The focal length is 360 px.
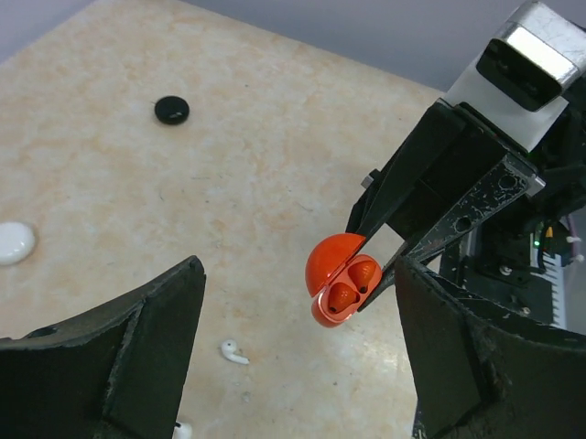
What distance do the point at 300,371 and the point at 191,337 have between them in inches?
10.24

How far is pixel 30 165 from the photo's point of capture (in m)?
0.446

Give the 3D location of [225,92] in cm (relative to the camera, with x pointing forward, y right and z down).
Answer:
(56.8, -11.5, -20.3)

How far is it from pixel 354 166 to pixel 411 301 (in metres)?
0.415

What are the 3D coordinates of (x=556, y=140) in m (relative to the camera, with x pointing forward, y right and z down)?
(0.285, 0.209, -0.064)

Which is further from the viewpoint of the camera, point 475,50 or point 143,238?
point 475,50

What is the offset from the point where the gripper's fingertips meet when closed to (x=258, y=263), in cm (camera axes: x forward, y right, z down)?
(27.1, -4.7, 3.2)

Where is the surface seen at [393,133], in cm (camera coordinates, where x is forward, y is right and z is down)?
(57.4, 15.4, -14.0)

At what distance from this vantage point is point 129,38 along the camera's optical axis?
0.608 m

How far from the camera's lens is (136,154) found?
48.0 cm

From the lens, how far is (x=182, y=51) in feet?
2.003

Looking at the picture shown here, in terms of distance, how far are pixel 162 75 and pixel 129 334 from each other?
57.9 cm

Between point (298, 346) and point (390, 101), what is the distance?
1.451 ft

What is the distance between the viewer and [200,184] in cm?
46.8

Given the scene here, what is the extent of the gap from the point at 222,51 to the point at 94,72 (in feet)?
0.683

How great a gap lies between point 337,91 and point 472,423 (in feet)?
1.948

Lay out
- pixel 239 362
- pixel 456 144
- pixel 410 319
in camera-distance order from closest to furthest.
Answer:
pixel 410 319, pixel 456 144, pixel 239 362

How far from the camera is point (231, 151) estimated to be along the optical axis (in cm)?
50.5

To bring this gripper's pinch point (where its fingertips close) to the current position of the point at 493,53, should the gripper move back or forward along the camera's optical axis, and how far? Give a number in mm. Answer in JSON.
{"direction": "forward", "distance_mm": 24}

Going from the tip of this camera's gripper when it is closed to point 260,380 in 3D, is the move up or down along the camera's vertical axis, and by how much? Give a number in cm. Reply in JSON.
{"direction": "down", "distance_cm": 14.1}

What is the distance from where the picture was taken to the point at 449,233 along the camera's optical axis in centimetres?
20.8

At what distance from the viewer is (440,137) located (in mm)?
202

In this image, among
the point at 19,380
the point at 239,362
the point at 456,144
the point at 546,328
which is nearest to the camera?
the point at 19,380

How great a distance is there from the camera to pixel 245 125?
1.757 feet

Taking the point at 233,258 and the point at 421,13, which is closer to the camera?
the point at 233,258

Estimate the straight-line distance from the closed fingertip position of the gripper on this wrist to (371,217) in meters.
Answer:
0.084

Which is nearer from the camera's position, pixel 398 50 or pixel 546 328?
pixel 546 328
